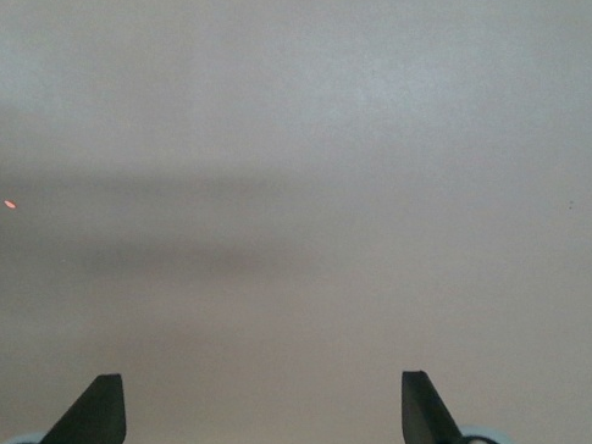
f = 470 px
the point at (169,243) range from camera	60.1 centimetres
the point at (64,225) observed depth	59.8 centimetres
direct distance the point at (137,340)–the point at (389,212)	37.0 centimetres
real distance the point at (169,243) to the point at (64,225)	13.6 centimetres
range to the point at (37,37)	55.4 centimetres
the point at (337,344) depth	62.4 centimetres
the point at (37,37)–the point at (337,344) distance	53.3 centimetres
